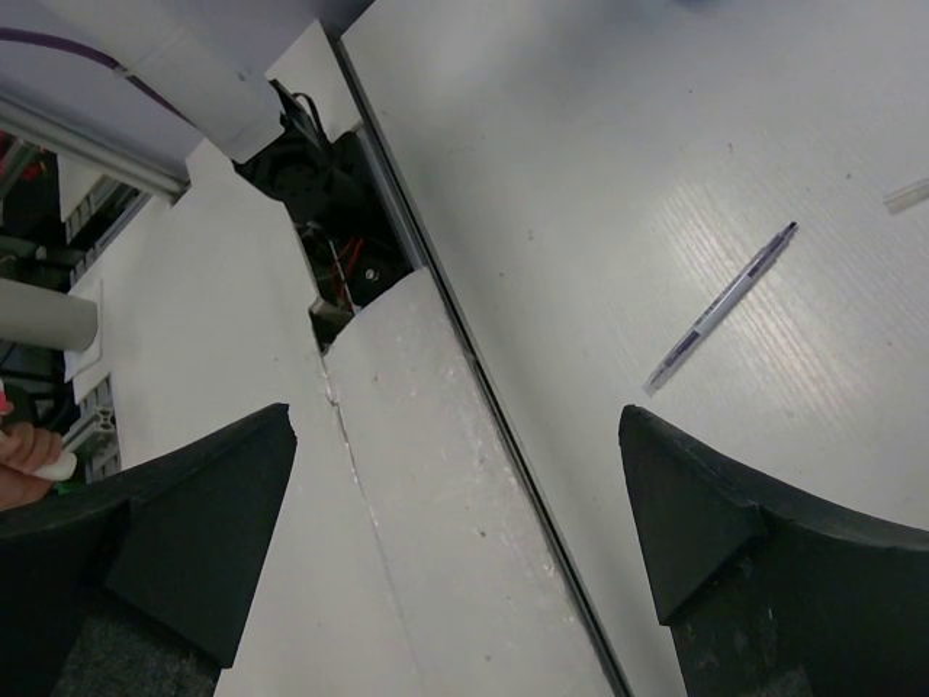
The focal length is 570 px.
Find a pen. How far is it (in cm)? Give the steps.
Location: (765, 257)
Endpoints: (646, 390), (796, 224)
Apparent span = √((796 - 646)² + (390 - 224)²) = 224 px
Real span ≈ 14.4 cm
Depth = focal length × real span / apparent span = 570 × 14.4 / 224 = 36.6 cm
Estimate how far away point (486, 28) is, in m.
0.551
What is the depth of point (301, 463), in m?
0.561
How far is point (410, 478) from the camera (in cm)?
48.3
